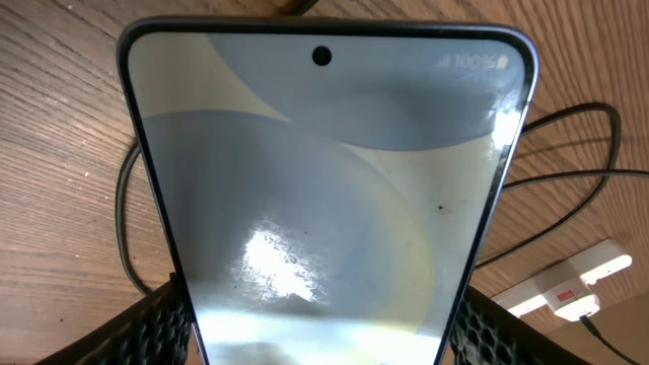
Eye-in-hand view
my fingertips and the white adapter seen at (555, 288): how far apart?
A) 44 cm B) 22 cm
A) 44 cm
my fingertips and the phone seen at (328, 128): how far apart?
A) 9 cm B) 5 cm
B) 5 cm
